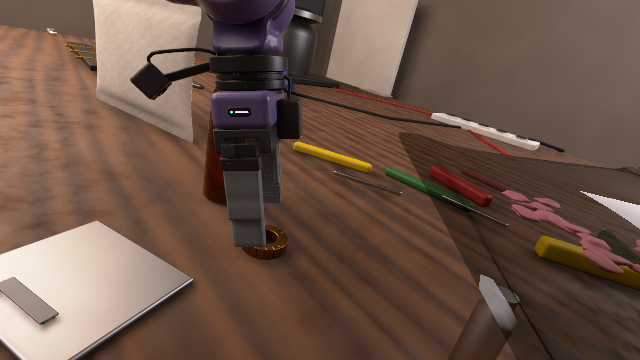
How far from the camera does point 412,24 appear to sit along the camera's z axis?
2892 mm

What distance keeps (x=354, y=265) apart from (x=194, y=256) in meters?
0.177

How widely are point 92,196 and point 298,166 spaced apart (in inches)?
13.45

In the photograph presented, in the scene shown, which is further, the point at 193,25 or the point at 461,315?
the point at 193,25

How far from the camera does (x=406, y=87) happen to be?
9.849 ft

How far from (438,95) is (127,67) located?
2.610 m

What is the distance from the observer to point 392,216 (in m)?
0.517

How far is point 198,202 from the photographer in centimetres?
42.9

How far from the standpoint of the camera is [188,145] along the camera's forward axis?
2.003 feet

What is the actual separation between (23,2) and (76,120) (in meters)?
2.245

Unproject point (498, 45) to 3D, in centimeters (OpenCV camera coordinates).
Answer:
(133.6, -100.6, 239.9)

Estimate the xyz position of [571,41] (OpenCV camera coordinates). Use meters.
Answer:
(1.635, -0.900, 2.084)

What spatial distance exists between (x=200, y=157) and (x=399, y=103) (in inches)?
69.08

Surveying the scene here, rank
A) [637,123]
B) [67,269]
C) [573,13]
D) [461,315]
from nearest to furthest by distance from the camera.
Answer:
[67,269]
[461,315]
[637,123]
[573,13]

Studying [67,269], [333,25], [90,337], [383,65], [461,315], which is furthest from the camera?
[333,25]

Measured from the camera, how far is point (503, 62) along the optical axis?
2.386m

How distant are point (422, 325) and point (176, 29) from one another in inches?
23.44

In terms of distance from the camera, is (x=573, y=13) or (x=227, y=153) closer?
(x=227, y=153)

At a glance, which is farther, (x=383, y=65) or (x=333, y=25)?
(x=333, y=25)

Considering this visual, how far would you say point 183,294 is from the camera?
11.11 inches

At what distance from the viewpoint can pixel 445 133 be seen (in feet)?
4.550

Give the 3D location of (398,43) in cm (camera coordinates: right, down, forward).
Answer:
(67.7, -117.7, 276.4)

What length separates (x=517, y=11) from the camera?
90.04 inches
